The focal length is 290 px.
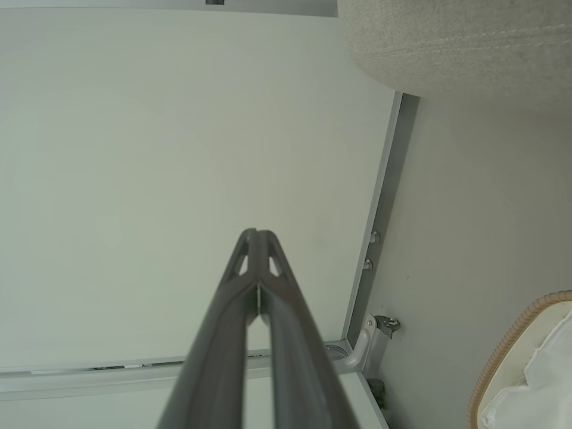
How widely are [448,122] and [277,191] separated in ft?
1.306

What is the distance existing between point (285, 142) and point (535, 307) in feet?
1.701

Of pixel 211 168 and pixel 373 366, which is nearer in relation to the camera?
pixel 211 168

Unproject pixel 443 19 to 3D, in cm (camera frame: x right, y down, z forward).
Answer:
(10.9, -13.5, 21.2)

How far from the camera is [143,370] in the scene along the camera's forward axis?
861 millimetres

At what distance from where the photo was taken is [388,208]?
35.06 inches

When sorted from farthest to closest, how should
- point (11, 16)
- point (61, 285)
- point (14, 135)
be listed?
point (61, 285) > point (14, 135) > point (11, 16)

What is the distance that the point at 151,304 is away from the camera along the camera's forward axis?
0.811m

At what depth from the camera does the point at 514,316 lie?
53.5 cm

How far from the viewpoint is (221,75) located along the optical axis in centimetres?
59.8

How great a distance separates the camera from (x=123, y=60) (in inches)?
21.33

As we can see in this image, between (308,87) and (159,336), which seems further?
(159,336)

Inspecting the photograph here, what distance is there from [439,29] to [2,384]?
1293 millimetres

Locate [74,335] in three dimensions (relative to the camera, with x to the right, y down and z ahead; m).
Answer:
(-0.640, 0.370, 0.802)

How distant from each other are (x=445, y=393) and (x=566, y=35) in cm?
75.7

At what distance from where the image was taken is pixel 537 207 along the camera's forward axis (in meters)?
0.496

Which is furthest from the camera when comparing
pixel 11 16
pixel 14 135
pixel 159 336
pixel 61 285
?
pixel 159 336

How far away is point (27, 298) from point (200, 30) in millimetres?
831

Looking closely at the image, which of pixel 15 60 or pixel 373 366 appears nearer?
pixel 15 60

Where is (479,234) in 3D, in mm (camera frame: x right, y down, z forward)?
(366, 38, 599)

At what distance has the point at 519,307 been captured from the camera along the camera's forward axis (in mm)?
527

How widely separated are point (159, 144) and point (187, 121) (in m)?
0.083

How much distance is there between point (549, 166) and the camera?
47.5 centimetres
